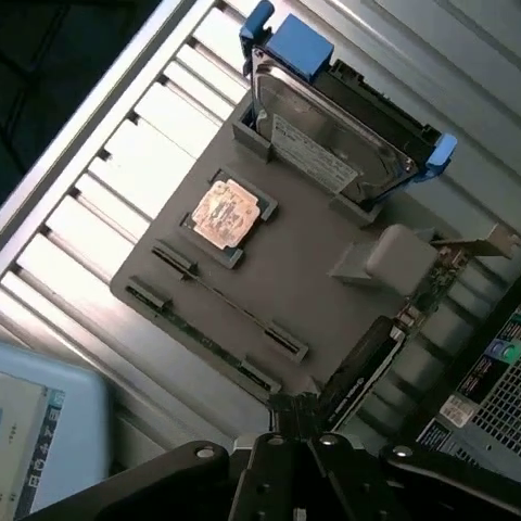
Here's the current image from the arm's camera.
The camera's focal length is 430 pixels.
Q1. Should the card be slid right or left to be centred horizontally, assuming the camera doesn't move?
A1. left

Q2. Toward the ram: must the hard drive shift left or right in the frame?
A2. left

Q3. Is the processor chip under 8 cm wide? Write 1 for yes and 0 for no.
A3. 1

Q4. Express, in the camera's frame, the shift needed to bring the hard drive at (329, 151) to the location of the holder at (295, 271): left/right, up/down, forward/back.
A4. left 1.4 cm, down 7.2 cm, forward 9.8 cm

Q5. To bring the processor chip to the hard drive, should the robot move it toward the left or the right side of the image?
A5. right

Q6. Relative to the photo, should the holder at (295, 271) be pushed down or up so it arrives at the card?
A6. down

